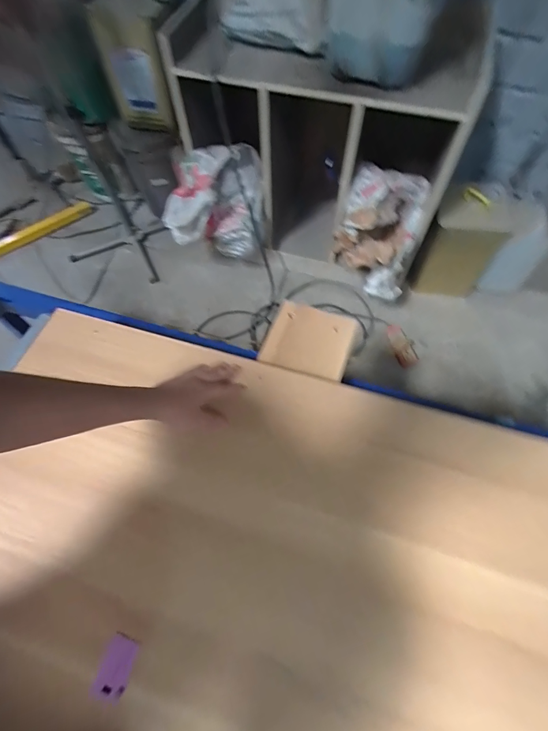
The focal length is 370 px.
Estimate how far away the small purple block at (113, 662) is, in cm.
44.6
